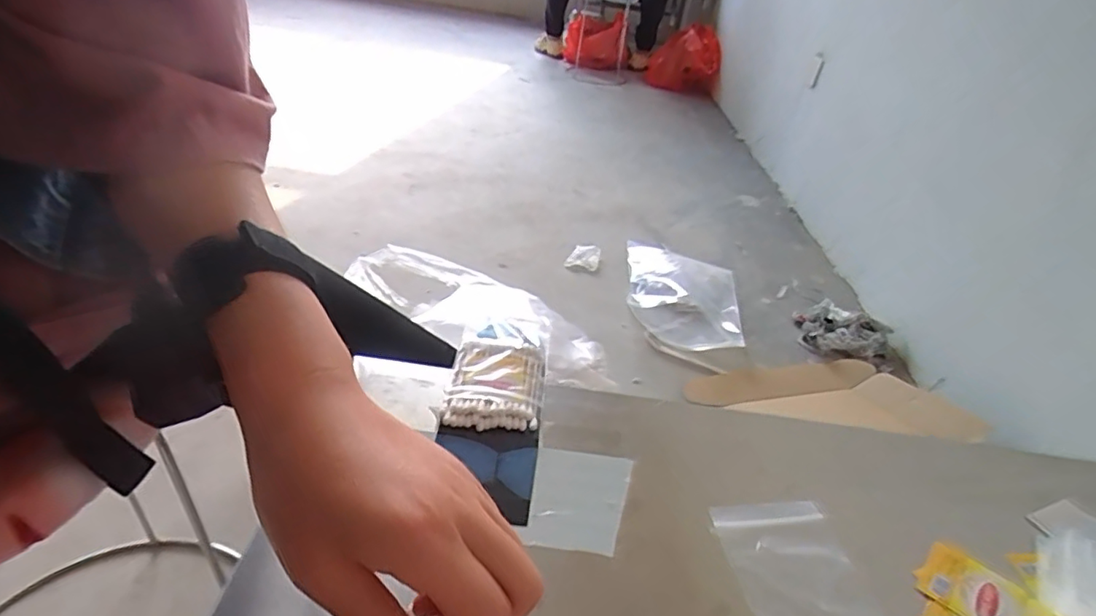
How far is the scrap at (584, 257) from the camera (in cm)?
146.7
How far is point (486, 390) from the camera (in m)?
0.377
